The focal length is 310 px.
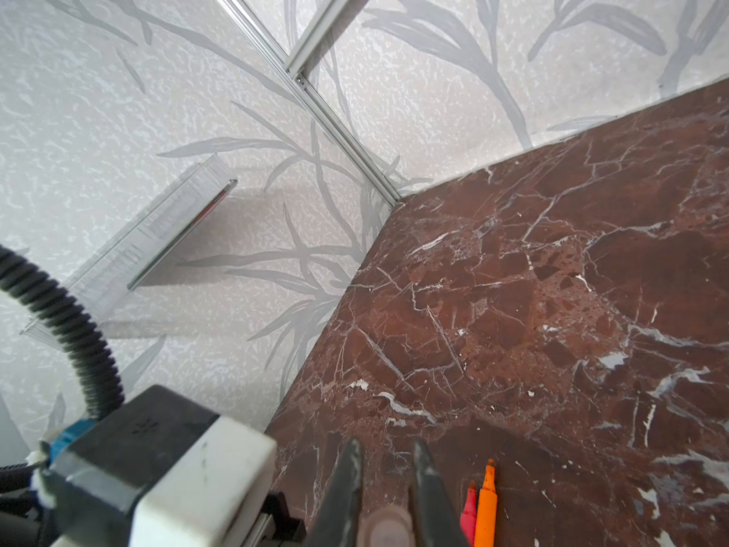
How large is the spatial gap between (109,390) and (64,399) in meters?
0.60

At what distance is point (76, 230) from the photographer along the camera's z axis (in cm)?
53.9

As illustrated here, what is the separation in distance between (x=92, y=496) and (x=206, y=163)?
555 mm

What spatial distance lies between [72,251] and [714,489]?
805 millimetres

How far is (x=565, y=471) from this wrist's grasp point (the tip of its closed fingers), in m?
0.24

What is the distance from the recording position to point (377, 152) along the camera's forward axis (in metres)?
0.81

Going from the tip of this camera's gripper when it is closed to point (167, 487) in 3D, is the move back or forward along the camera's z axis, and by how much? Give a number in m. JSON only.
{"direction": "back", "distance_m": 0.017}

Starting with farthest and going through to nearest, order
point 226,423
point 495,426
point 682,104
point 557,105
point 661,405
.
1. point 557,105
2. point 682,104
3. point 495,426
4. point 661,405
5. point 226,423

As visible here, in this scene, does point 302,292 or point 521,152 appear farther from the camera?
point 302,292

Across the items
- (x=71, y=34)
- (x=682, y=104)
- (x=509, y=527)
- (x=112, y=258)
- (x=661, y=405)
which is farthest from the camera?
(x=71, y=34)

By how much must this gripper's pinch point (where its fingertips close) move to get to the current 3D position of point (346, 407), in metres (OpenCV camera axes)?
(-0.031, 0.149, 0.396)

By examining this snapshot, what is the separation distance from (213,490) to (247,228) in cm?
66.3

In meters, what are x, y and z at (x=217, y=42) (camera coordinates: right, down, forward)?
(-0.307, -0.456, 0.670)

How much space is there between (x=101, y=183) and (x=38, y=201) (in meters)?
0.08

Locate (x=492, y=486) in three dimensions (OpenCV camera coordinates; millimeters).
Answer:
(116, 180, 271)

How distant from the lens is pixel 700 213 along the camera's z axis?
28.5 cm

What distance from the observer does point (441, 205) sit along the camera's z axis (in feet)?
2.18

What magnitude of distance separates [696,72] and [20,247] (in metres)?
1.00

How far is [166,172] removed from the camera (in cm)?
61.2

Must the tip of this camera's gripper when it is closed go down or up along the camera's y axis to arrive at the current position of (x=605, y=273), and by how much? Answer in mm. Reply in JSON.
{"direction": "up", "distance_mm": 51}

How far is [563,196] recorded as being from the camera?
16.72 inches

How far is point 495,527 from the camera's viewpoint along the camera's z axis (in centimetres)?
25.8

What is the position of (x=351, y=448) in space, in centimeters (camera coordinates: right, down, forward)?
(-0.3, 4.4, 8.2)

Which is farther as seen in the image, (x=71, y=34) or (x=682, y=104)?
(x=71, y=34)

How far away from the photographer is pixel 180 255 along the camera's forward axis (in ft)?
2.03

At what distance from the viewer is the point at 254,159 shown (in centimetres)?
70.4

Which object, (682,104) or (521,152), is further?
(521,152)
